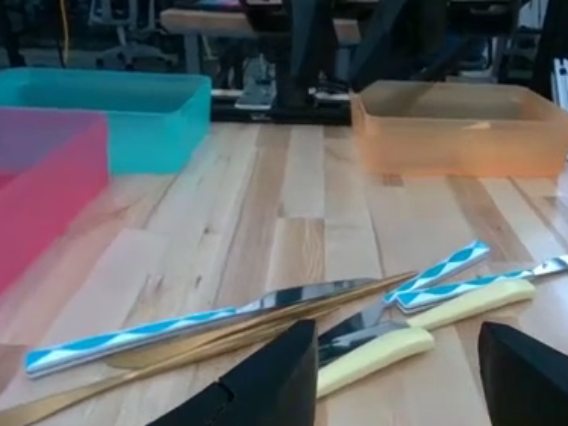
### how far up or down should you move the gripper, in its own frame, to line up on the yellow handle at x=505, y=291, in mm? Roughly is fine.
87 down

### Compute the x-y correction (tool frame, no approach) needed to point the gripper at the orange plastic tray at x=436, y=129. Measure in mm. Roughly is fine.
77 right; 4 up

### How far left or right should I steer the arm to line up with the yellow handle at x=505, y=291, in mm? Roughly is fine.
96 right

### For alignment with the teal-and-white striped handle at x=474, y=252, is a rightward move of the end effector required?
Yes

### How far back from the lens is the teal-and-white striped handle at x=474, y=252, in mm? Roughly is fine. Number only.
399

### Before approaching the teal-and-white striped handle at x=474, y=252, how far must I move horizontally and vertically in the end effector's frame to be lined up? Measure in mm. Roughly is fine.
87 right; 78 down

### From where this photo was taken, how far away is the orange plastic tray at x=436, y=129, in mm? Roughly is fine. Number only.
520

